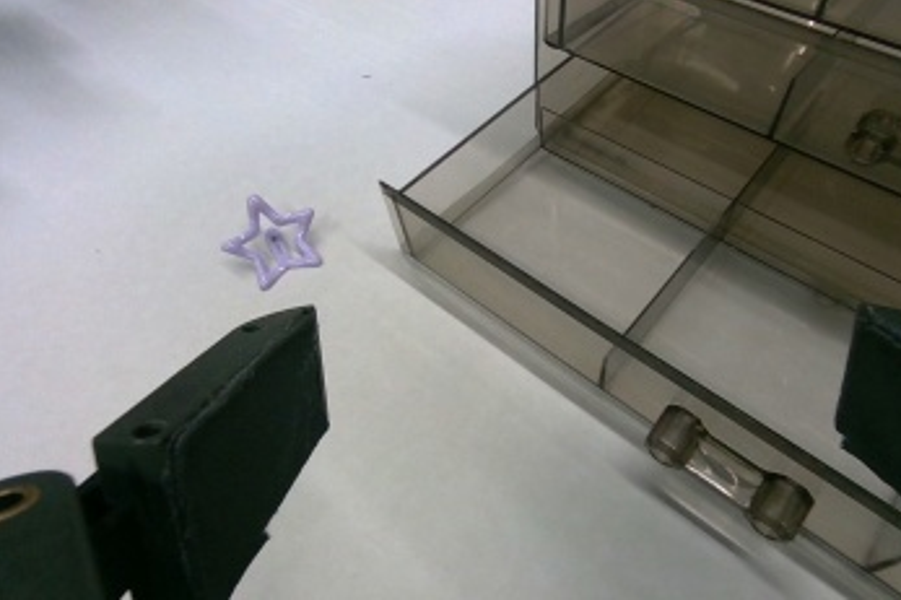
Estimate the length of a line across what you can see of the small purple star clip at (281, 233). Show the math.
True size ≈ 2.5 cm
Opposite edges: (252, 263), (307, 208)
Apparent size = √((307 - 252)² + (263 - 208)²) = 78 px
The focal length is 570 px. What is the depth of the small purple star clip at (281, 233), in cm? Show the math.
Distance from the camera = focal length · true size / apparent size = 570 · 2.5 / 78 = 18.3 cm
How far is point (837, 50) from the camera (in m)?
0.131
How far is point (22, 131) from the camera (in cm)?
22.3
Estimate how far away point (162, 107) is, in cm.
23.2
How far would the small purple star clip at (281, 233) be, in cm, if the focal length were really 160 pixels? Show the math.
Distance from the camera = focal length · true size / apparent size = 160 · 2.5 / 78 = 5.1 cm
